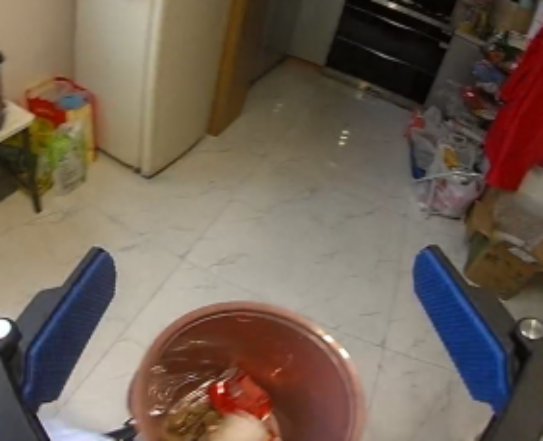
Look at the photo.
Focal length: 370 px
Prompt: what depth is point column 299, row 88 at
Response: 2.63 metres

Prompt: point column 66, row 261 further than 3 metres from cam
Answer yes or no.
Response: No

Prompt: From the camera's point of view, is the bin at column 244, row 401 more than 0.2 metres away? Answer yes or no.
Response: Yes

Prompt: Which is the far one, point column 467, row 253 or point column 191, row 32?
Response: Point column 467, row 253

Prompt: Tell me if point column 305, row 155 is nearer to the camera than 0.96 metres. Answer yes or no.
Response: No

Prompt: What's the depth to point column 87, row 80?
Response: 1.40 metres

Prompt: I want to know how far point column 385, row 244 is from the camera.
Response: 1.66 metres

